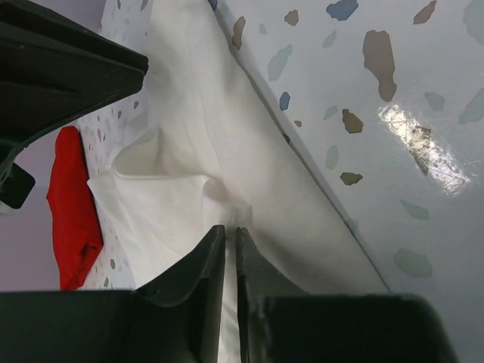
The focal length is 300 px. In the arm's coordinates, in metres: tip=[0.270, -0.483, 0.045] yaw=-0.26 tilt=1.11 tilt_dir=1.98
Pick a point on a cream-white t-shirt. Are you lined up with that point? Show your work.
Cream-white t-shirt: pixel (197, 128)
Where the gripper would land, going straight down: (274, 224)
Gap right in the picture ≈ -0.050 m
Gap up in the picture ≈ 0.057 m
Picture right, in the arm's axes = (cos(yaw), sin(yaw)) = (cos(-0.26), sin(-0.26)) = (0.966, -0.257)
Picture up, in the arm's axes = (-sin(yaw), cos(yaw)) = (0.257, 0.966)
Move = gap right * picture right + gap up * picture up = -0.050 * (0.966, -0.257) + 0.057 * (0.257, 0.966) = (-0.034, 0.068) m
New position = tip + move = (0.270, -0.483) + (-0.034, 0.068) = (0.236, -0.415) m
Distance to move = sqrt((-0.034)^2 + 0.068^2) = 0.076 m
Lined up (within 0.02 m)? 0.076 >= 0.02, so no
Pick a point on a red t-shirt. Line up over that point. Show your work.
Red t-shirt: pixel (72, 204)
Where the gripper would land, going straight down: (274, 224)
Gap right in the picture ≈ -0.355 m
Gap up in the picture ≈ -0.023 m (measured in the arm's xy plane; from this camera angle, the point appears above the landing spot)
Picture right, in the arm's axes = (cos(yaw), sin(yaw)) = (cos(-0.26), sin(-0.26)) = (0.966, -0.257)
Picture up, in the arm's axes = (-sin(yaw), cos(yaw)) = (0.257, 0.966)
Move = gap right * picture right + gap up * picture up = -0.355 * (0.966, -0.257) + (-0.023) * (0.257, 0.966) = (-0.349, 0.069) m
New position = tip + move = (0.270, -0.483) + (-0.349, 0.069) = (-0.079, -0.414) m
Distance to move = sqrt((-0.349)^2 + 0.069^2) = 0.356 m
Already lined up (within 0.02 m)? 0.356 >= 0.02, so no
